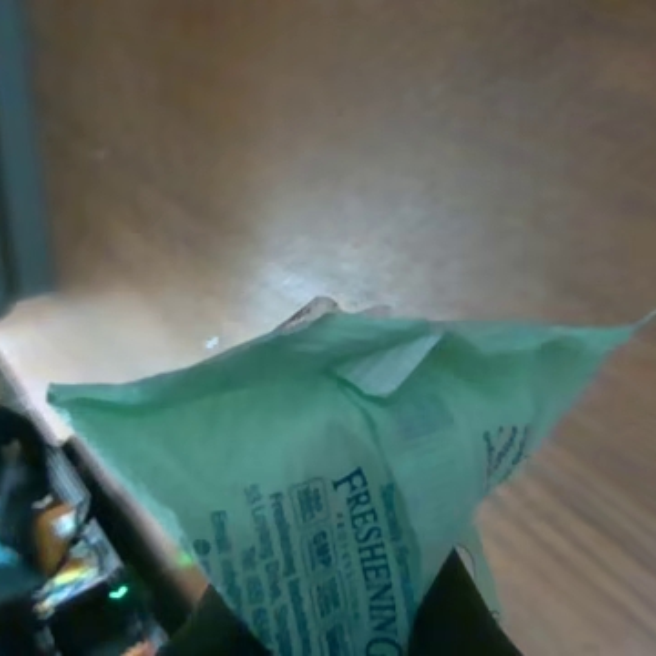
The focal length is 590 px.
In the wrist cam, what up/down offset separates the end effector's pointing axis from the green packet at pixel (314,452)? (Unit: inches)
1.2 inches up
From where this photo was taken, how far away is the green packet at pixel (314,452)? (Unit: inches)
2.6 inches
